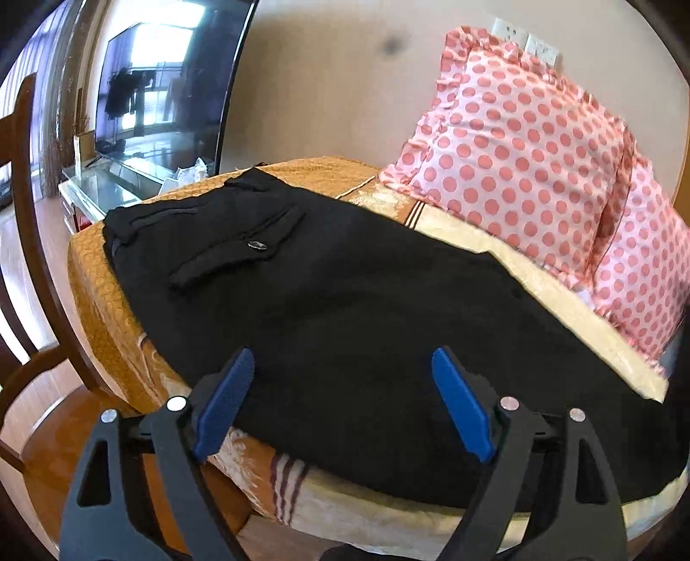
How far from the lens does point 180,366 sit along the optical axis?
0.103 meters

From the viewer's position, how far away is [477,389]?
0.078 m

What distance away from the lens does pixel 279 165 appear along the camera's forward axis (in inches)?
15.53

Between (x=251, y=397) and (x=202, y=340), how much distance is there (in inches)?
1.43

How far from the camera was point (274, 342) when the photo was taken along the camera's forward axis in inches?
4.82

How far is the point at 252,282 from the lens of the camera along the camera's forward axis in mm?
143

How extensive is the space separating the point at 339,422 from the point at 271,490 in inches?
2.89

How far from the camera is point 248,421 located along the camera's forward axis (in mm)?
92

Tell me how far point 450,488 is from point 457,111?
555 millimetres

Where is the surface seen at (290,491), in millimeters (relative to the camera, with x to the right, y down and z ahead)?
(-27, 104, 99)

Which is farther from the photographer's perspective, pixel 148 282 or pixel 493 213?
pixel 493 213

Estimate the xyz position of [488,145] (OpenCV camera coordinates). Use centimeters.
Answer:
(26.2, -24.9, 38.4)

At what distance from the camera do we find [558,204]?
360 millimetres

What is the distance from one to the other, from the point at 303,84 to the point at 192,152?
1.201ft

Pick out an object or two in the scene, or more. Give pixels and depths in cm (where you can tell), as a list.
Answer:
- dark glass door (164,86)
- wooden chair (30,259)
- bedspread (104,276)
- buttoned back pocket (242,246): 15.9 cm
- pants (345,294): 16.0 cm

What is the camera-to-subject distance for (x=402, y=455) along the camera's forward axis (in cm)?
9.2

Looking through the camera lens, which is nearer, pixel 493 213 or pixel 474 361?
pixel 474 361
